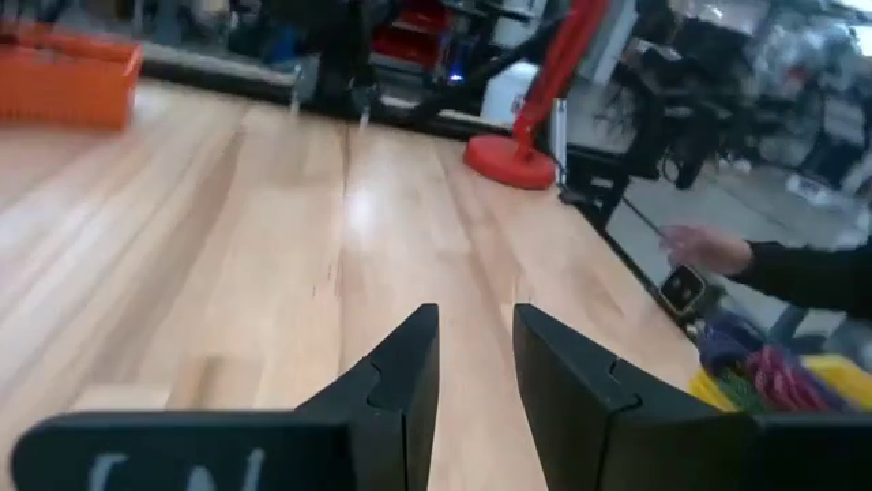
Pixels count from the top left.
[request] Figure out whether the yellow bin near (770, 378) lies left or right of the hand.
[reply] right
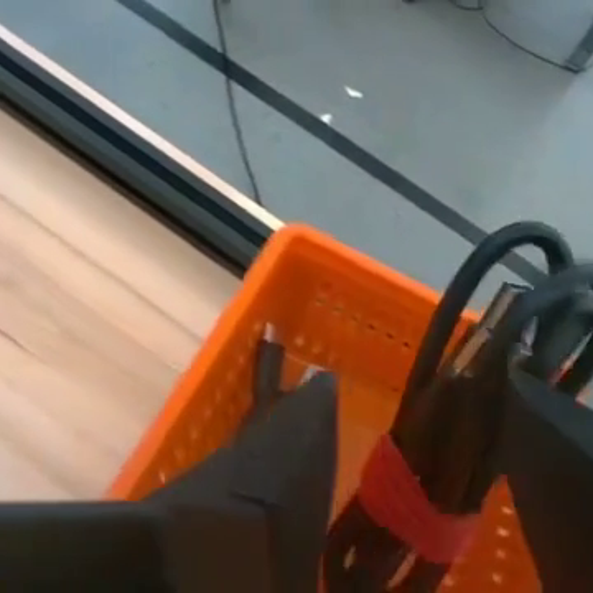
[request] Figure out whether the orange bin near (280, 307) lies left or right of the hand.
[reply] left
